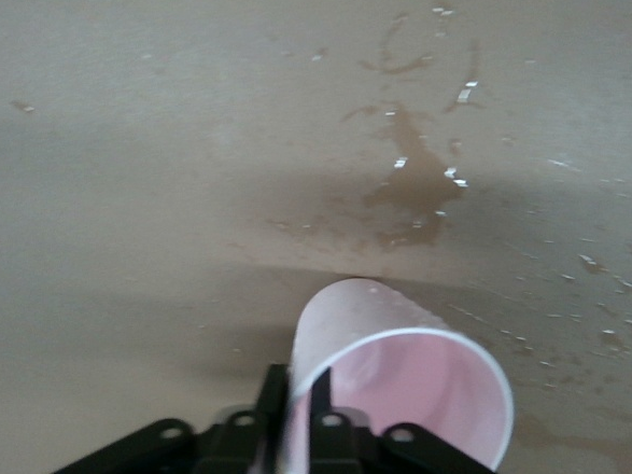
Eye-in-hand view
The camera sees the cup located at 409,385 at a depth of twenty centimetres.
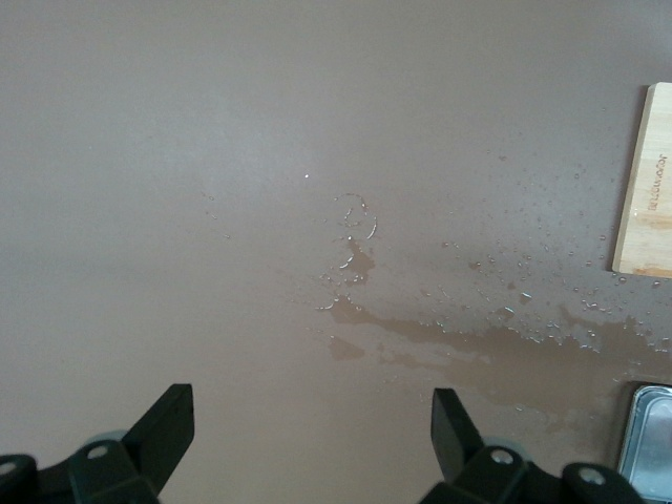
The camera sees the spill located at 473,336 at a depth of fifty-six centimetres.
